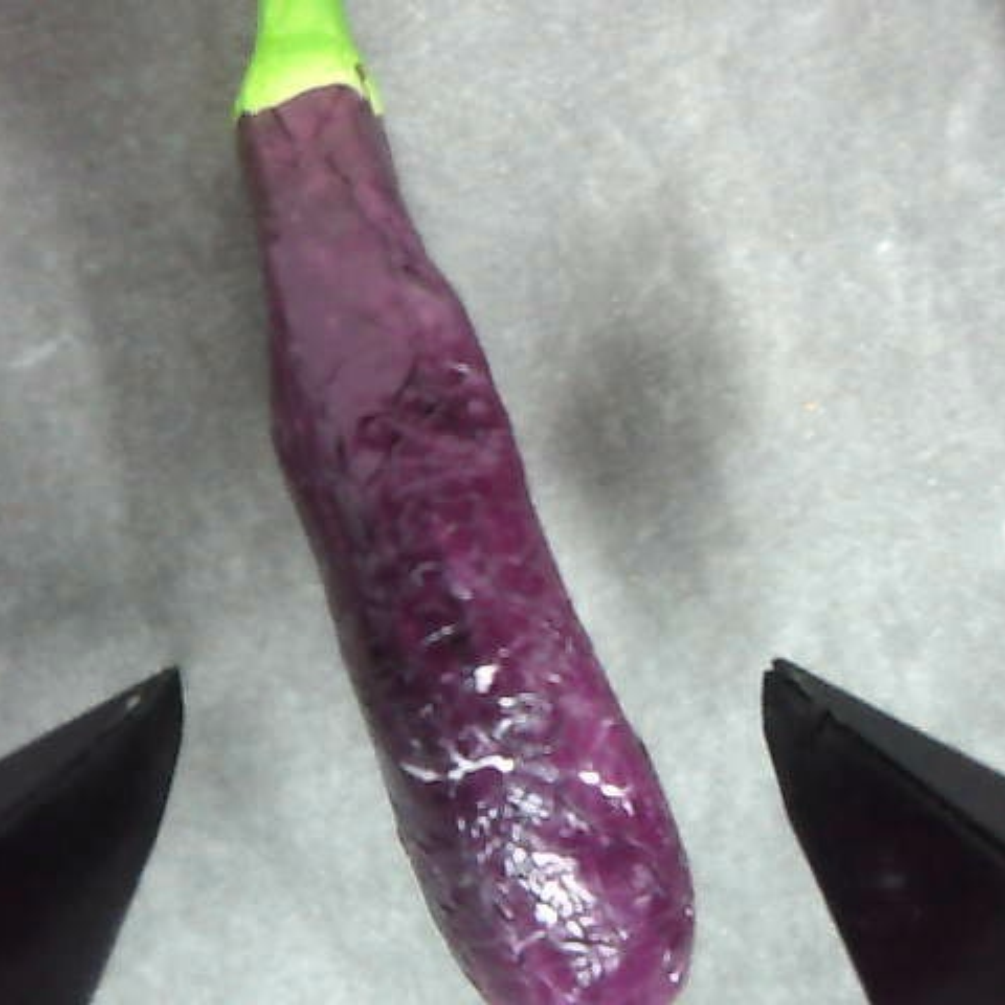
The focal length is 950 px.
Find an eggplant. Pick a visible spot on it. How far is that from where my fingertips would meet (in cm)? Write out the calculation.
Where the fingertips would meet: at (473, 695), depth ≈ 13.3 cm
Eggplant: at (449, 629), depth ≈ 12.4 cm
Ahead = object depth - fingertip depth = 12.4 - 13.3 = -0.9 cm
Right of the fingertips ≈ -0.3 cm
Down from the fingertips ≈ -1.0 cm
Total distance = sqrt(ahead^2 + right^2 + down^2) = sqrt((-0.9)^2 + (-0.3)^2 + (-1.0)^2) = 1.4 cm
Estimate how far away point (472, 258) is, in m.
0.173
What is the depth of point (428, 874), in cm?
12.7
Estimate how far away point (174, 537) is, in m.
0.160
